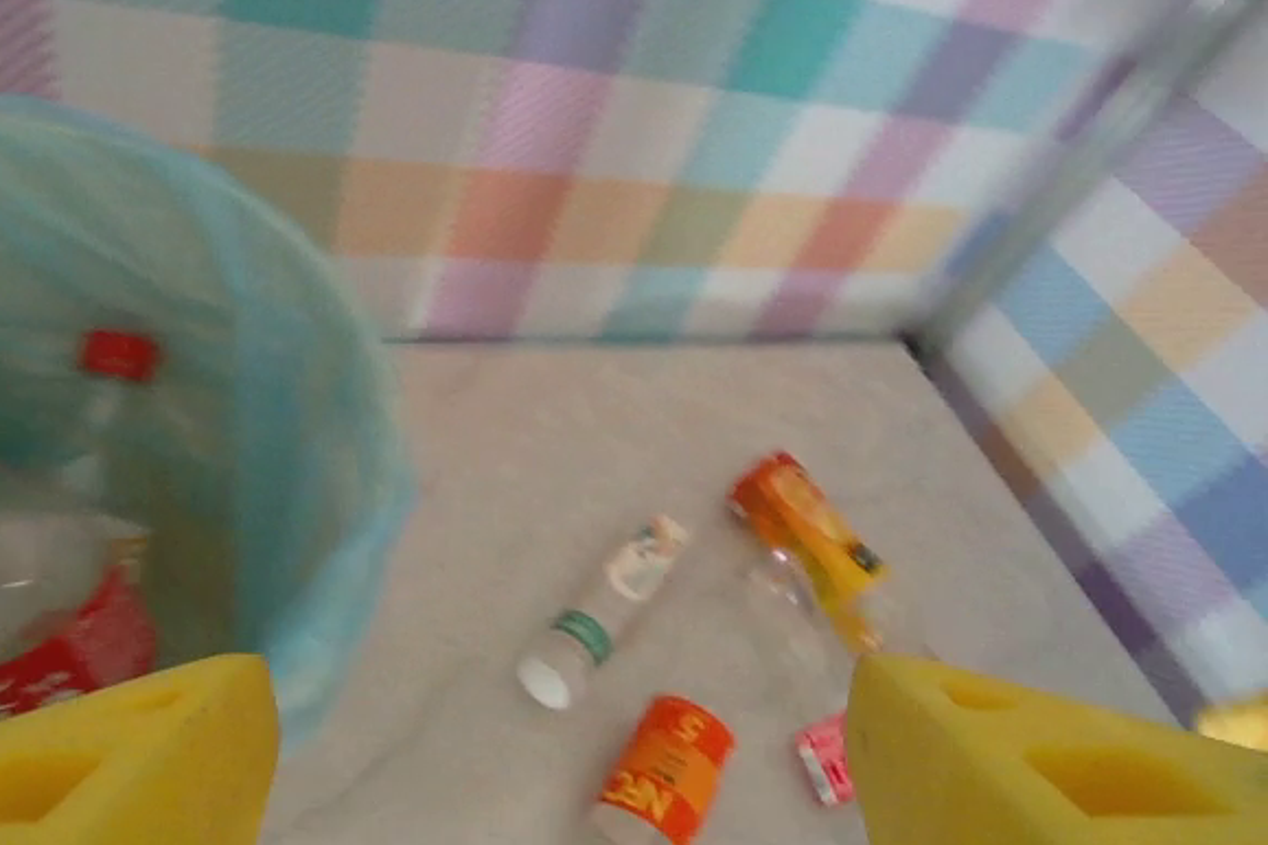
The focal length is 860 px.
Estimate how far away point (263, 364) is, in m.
0.31
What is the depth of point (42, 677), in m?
0.27
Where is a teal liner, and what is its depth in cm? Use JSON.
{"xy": [294, 417], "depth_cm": 29.0}
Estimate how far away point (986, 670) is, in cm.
68.2
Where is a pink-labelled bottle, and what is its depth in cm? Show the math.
Position in the image: (824, 758)
Endpoints: (819, 722), (830, 807)
Size in pixels = √((830 - 819)² + (807 - 722)²) = 86 px
Real size ≈ 5.2 cm
Distance = focal length × real size / size in pixels = 860 × 5.2 / 86 = 52.0 cm
